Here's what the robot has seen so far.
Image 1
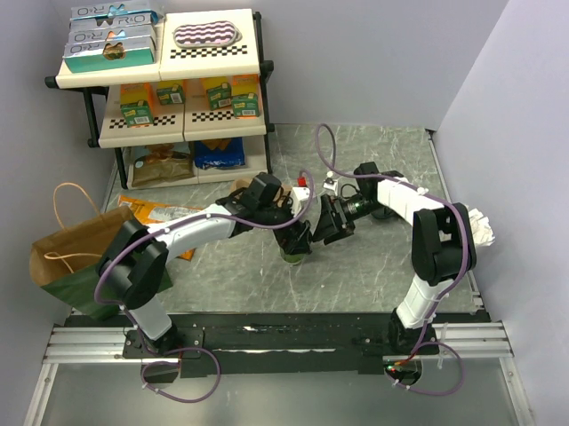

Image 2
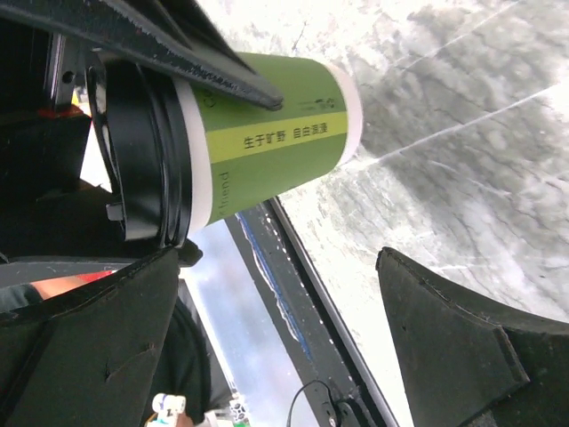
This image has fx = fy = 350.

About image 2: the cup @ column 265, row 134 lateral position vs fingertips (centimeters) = 0.5 left
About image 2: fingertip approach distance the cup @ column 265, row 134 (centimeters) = 3.2
